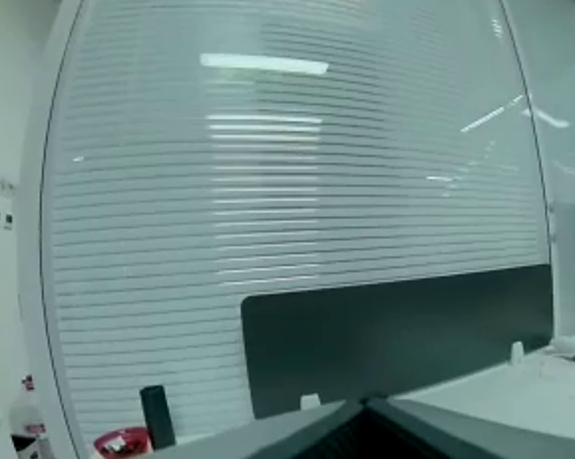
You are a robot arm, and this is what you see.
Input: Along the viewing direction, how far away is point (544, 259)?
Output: Approx. 26.0 in.
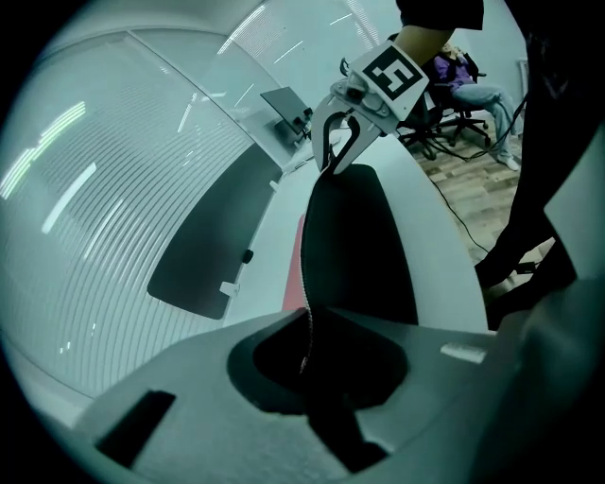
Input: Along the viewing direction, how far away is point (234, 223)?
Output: Approx. 19.4 in.
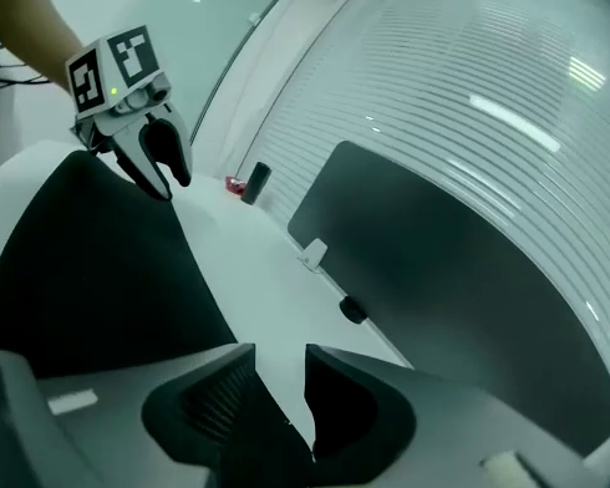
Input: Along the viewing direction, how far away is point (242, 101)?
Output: Approx. 58.6 in.
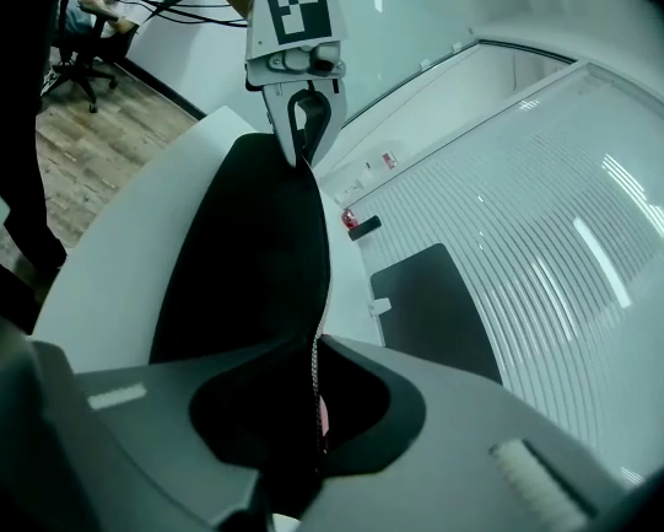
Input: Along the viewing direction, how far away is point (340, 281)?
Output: Approx. 17.8 in.
